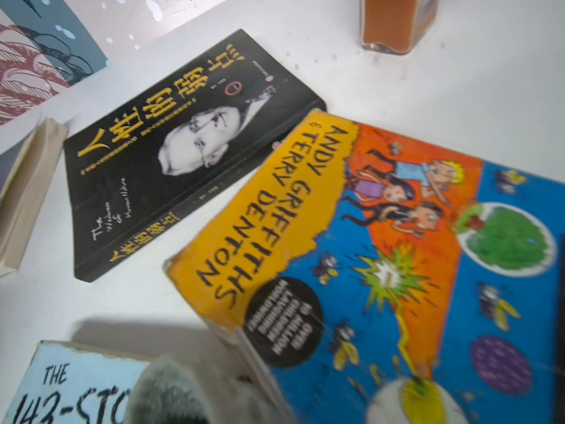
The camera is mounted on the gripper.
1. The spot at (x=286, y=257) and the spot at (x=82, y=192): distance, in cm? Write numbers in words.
Eighteen centimetres.
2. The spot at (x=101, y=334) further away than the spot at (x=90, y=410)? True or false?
True.
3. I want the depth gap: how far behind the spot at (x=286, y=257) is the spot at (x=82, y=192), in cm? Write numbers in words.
Seven centimetres.
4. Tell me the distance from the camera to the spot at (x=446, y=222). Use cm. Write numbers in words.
Eleven centimetres.
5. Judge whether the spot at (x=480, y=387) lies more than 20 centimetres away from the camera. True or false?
False.
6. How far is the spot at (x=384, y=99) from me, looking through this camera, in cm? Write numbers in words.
Eighteen centimetres.
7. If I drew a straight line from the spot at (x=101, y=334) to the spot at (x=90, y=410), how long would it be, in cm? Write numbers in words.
Four centimetres.
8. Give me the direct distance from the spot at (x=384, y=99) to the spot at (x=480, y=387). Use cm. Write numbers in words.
Sixteen centimetres.
